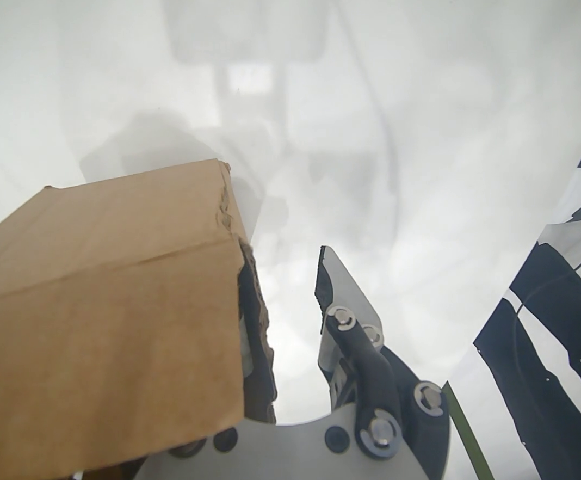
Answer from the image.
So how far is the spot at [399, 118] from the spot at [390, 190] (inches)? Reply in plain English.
Straight-line distance, the spot at [399, 118] to the spot at [390, 190]: 1.6 inches.
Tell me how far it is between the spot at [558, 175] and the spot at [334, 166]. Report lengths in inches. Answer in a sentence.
A straight line from the spot at [558, 175] to the spot at [334, 166] would be 6.1 inches long.
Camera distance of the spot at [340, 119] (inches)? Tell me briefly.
The spot at [340, 119] is at a depth of 5.3 inches.
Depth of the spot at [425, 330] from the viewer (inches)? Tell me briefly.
The spot at [425, 330] is at a depth of 9.6 inches.
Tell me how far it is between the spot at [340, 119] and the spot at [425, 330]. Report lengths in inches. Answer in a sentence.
A string stretched from the spot at [340, 119] to the spot at [425, 330] would measure 8.3 inches.
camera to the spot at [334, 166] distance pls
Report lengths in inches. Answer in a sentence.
The camera sees the spot at [334, 166] at a depth of 5.8 inches.
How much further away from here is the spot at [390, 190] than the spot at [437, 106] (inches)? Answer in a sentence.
The range offset of the spot at [390, 190] beyond the spot at [437, 106] is 0.9 inches.
